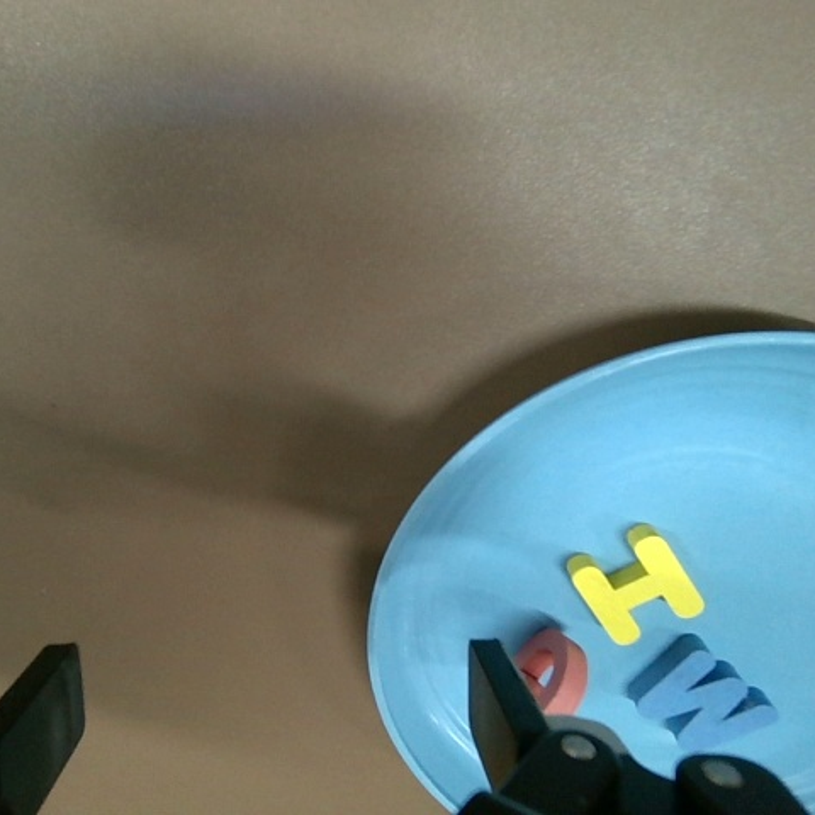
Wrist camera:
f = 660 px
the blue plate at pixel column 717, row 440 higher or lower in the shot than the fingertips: higher
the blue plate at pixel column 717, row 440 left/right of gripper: right
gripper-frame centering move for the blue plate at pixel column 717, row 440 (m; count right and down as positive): (0.123, -0.048)
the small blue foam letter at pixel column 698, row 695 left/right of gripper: right
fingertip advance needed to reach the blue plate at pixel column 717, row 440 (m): 0.025
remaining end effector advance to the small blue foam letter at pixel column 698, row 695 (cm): 3.9
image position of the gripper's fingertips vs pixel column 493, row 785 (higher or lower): higher
